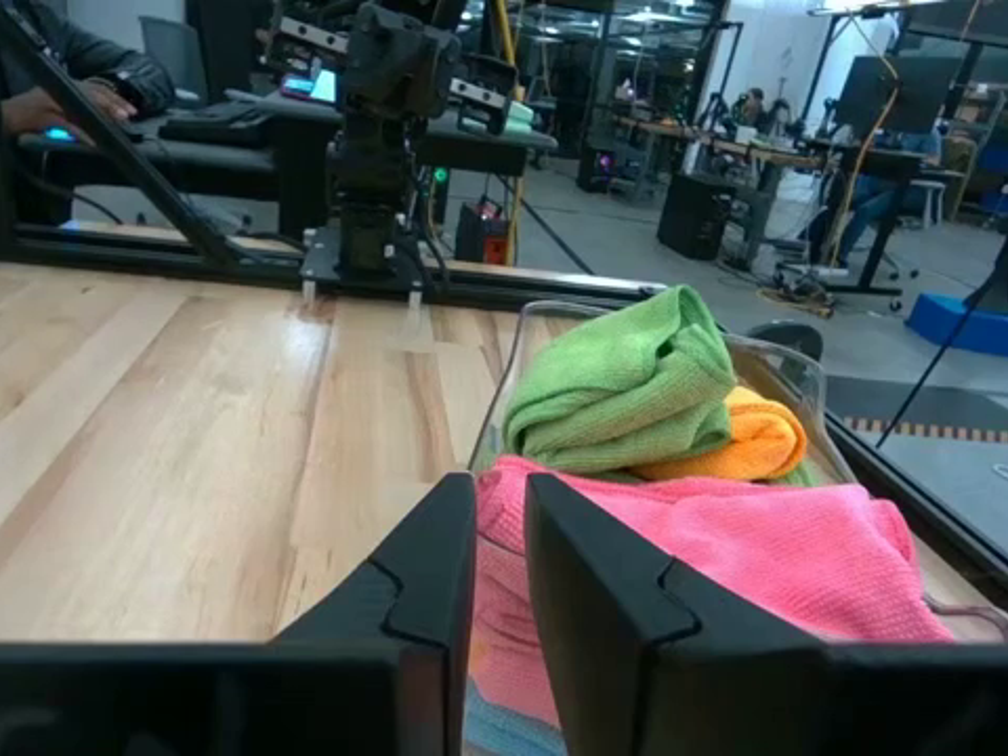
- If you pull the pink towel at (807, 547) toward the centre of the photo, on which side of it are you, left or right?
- Left
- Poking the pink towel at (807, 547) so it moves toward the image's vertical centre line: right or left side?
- Right
